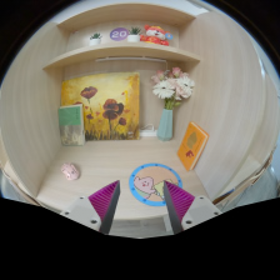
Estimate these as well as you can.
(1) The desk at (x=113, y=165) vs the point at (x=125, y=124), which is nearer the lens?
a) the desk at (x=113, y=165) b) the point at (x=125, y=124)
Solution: a
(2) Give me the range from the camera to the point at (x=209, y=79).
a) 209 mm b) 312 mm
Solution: b
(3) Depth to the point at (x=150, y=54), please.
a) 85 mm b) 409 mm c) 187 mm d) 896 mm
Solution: b
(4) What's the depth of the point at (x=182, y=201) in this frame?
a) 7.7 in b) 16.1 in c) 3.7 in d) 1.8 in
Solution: c
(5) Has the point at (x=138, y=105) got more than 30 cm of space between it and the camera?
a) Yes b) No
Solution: a
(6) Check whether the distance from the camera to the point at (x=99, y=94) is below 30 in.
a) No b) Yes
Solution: b
